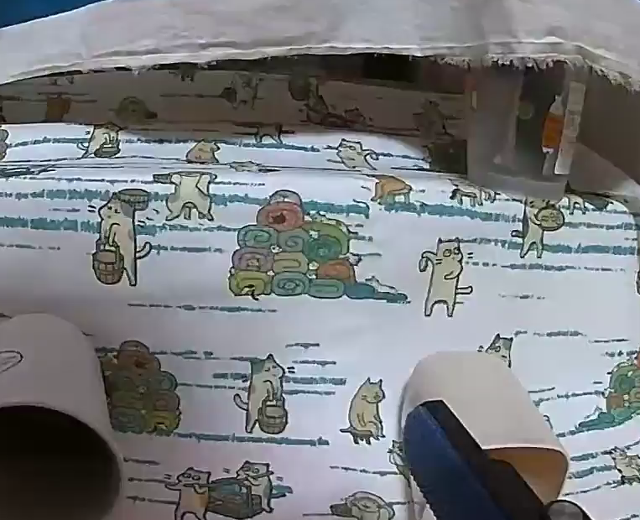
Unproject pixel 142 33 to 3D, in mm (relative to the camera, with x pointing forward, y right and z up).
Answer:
(279, -103, 139)

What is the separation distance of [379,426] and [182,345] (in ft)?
0.446

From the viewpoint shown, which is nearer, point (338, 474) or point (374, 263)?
point (338, 474)

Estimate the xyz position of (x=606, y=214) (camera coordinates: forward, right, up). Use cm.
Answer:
(33.6, 21.5, 3.2)

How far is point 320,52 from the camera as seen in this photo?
12.26 inches

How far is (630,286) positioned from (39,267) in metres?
0.419

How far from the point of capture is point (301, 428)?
1.013 feet

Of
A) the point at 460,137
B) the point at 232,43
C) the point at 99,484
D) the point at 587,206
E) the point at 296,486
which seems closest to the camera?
the point at 99,484

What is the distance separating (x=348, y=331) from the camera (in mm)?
317

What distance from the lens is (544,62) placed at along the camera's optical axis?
23.5 centimetres

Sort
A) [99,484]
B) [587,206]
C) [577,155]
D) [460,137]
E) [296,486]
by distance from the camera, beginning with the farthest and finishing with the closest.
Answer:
[460,137] > [577,155] > [587,206] > [296,486] > [99,484]

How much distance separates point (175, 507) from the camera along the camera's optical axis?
230 mm

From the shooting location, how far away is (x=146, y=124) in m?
0.388

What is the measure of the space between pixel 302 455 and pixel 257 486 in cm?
3.7

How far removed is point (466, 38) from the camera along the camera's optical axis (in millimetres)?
277

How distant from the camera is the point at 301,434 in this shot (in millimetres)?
305

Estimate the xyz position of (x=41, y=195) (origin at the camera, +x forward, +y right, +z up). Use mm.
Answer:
(258, -155, 37)

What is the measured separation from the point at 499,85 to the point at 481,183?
6.6cm

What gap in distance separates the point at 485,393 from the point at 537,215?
0.135 metres

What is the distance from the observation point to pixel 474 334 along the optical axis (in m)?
0.334

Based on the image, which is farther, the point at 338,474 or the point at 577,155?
the point at 577,155

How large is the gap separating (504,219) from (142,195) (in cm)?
22.3
